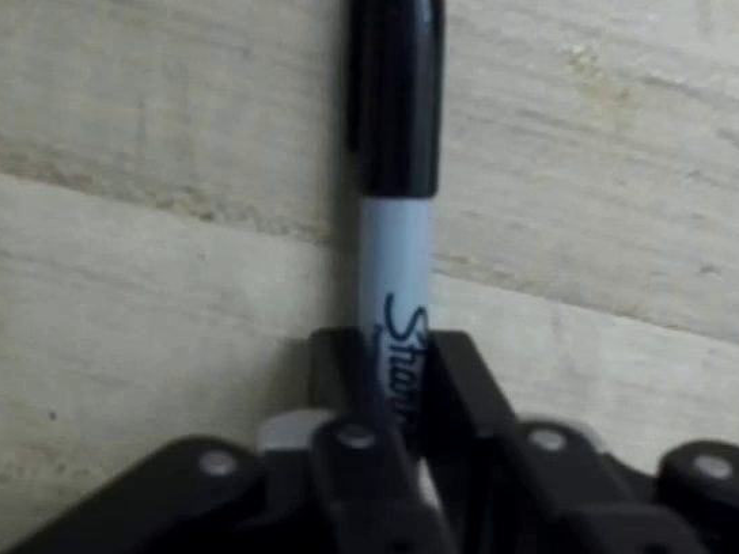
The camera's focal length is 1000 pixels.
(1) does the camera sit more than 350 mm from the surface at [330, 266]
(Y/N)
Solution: N
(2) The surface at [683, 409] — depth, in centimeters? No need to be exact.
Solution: 20 cm
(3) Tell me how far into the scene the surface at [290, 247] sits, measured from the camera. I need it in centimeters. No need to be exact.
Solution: 17 cm
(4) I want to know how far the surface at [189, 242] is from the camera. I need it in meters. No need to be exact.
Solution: 0.17 m
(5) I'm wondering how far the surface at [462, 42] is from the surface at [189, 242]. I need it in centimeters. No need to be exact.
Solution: 6 cm
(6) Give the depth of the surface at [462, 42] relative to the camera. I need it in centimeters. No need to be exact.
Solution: 17 cm
